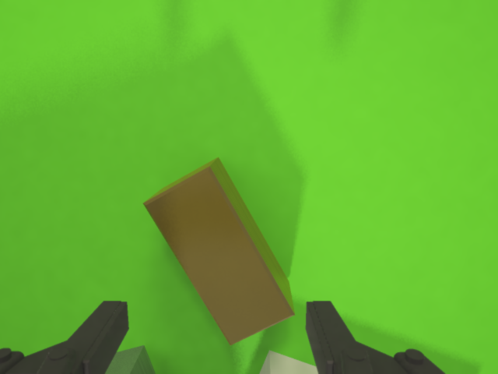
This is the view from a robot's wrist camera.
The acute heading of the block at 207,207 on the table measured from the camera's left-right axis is 61 deg.
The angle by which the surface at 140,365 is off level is 90 deg.
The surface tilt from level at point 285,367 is 90 deg.
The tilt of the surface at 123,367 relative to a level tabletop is 90 deg.
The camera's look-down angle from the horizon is 79 deg.
